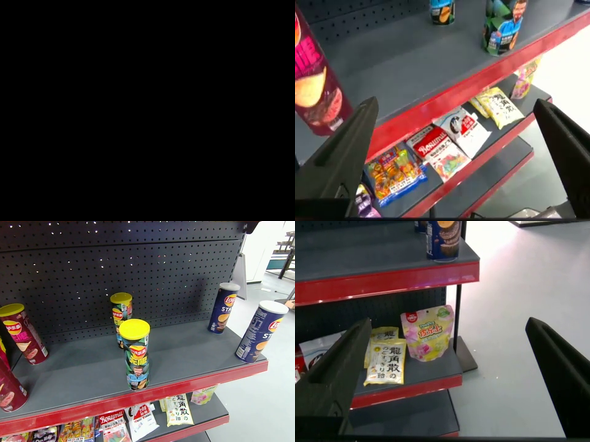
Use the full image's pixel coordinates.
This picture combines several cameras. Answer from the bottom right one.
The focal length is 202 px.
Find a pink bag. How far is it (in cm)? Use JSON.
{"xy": [427, 334], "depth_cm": 67.7}
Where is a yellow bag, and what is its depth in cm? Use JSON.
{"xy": [384, 360], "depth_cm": 71.9}
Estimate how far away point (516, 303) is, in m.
1.86
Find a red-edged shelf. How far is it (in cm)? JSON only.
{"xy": [359, 285], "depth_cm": 37.3}
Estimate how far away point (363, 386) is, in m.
0.67
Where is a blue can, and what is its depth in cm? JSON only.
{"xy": [441, 239], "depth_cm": 36.7}
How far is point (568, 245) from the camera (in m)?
2.65
